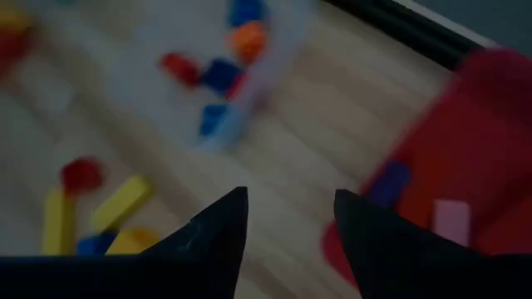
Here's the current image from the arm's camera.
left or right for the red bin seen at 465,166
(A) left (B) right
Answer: B
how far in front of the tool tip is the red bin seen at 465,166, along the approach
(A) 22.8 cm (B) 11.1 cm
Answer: B
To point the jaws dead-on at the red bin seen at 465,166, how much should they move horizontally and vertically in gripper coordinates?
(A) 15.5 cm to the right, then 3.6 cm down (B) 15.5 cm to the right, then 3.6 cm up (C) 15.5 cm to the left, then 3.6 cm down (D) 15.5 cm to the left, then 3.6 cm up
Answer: A
